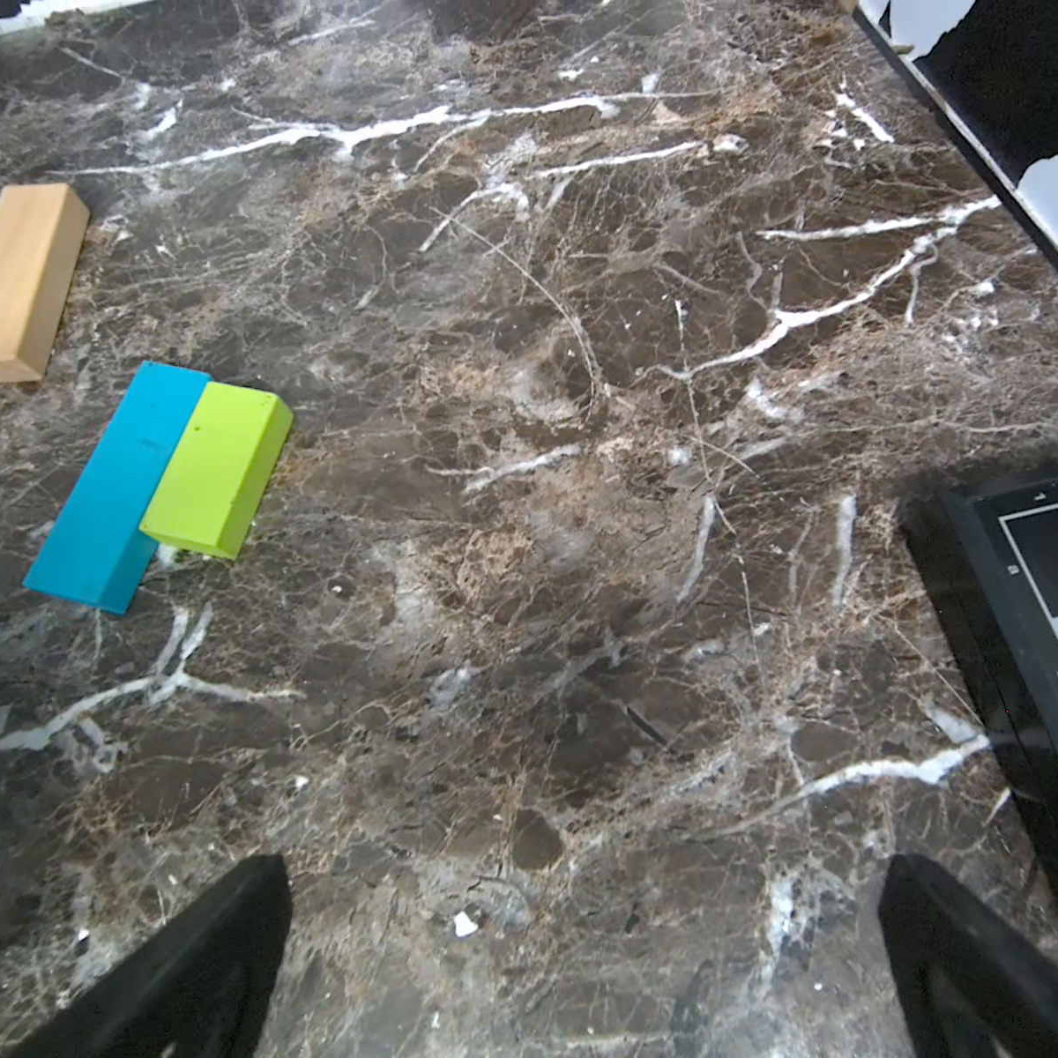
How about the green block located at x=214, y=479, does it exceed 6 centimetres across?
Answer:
No.
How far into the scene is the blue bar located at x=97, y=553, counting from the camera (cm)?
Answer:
21.0 centimetres.
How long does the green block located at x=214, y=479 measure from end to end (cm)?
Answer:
6.2 centimetres.
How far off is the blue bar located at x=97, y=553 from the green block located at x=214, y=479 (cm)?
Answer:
4.5 centimetres.
